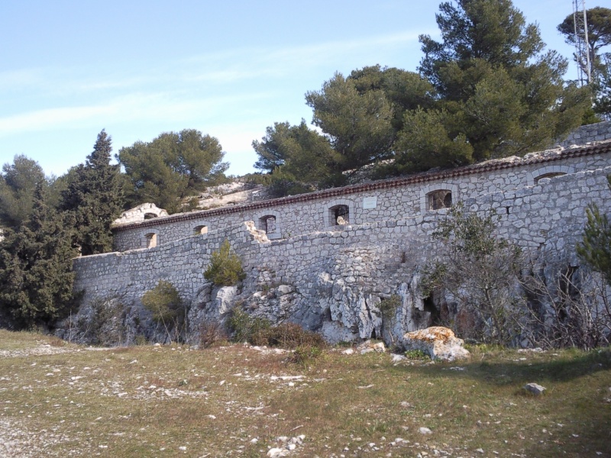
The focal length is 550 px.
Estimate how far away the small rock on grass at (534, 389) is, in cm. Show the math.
Opposite edges: (524, 385), (543, 392)
Real size ≈ 29.8 cm
Apparent size = √((543 − 524)² + (392 − 385)²) = 20 px
Distance = focal length × real size ÷ apparent size = 550 × 29.8 ÷ 20 = 819.5 cm
